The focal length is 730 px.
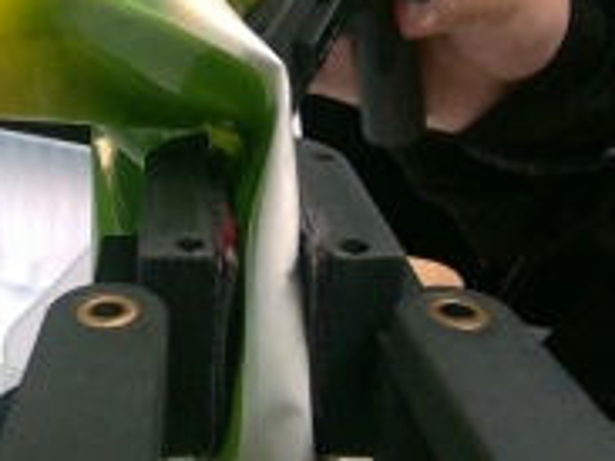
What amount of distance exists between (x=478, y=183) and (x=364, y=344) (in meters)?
0.26

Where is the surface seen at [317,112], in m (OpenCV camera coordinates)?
(0.007, -0.108, 0.677)

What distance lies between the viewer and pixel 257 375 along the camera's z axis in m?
0.08

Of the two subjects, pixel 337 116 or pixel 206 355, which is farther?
pixel 337 116

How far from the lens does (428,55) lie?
10.66 inches

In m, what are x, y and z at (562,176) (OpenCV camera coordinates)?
(0.100, -0.022, 0.314)

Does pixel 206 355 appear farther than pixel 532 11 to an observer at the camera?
No

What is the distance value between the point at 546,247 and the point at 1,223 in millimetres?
283

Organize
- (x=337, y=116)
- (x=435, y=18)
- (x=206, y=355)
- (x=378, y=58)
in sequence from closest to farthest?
(x=206, y=355) → (x=435, y=18) → (x=378, y=58) → (x=337, y=116)

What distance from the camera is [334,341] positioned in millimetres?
76

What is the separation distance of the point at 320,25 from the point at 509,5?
104mm

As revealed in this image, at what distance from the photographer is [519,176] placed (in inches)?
12.52

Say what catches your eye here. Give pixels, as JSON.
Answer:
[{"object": "bag", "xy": [132, 25]}]

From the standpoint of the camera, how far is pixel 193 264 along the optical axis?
7.5cm

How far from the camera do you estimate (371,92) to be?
0.26 metres

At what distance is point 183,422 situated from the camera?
0.08 metres

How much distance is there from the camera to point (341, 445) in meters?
0.08

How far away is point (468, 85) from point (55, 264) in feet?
0.81
